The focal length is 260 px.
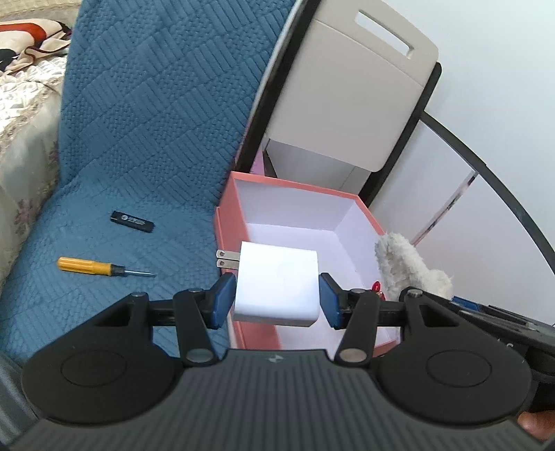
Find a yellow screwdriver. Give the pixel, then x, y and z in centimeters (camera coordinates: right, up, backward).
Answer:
[101, 268], at (-27.2, -8.1, -33.2)

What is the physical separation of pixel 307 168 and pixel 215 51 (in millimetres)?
764

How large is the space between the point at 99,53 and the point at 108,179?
0.843ft

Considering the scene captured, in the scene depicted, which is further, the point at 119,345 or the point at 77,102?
the point at 77,102

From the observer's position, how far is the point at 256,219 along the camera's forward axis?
21.90 inches

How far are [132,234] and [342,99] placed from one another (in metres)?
0.47

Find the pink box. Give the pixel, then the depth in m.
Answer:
[229,208], 0.449 m

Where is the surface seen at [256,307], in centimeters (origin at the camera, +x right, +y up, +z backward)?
(-0.9, -4.7, -12.8)

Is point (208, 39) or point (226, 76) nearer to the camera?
point (208, 39)

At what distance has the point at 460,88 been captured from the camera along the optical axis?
433 mm

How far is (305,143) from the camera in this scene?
0.50m

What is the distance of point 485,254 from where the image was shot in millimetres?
392

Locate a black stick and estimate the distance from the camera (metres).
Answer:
(133, 221), 0.435 metres

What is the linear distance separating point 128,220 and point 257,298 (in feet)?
1.32

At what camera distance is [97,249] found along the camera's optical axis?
36.8cm

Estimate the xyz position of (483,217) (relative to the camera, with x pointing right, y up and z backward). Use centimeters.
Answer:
(43.3, -0.1, -40.4)

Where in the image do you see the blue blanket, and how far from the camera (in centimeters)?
(156,121), 40.5 centimeters

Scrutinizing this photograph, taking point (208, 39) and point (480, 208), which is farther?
point (480, 208)

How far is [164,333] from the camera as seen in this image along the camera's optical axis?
32.1cm

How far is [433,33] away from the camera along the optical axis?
0.47 m

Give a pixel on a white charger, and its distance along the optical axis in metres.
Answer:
(276, 286), 0.136 metres

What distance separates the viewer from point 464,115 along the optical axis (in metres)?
0.43
